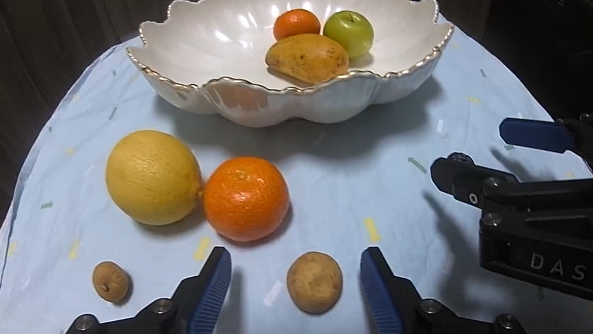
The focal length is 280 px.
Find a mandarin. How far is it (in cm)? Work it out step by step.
Position in the image: (247, 192)
Edge pixels: (203, 199), (288, 199)
Size in the image = 288 - 203 = 85 px
Real size ≈ 4.4 cm
Depth = focal length × real size / size in the image = 280 × 4.4 / 85 = 14.5 cm
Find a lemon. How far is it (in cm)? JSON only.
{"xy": [153, 174], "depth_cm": 12.8}
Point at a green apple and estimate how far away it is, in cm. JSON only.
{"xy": [348, 28], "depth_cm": 21.5}
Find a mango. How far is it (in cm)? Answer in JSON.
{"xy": [312, 59], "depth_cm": 20.0}
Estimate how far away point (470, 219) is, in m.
0.146
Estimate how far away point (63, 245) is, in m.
0.146
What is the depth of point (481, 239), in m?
0.077
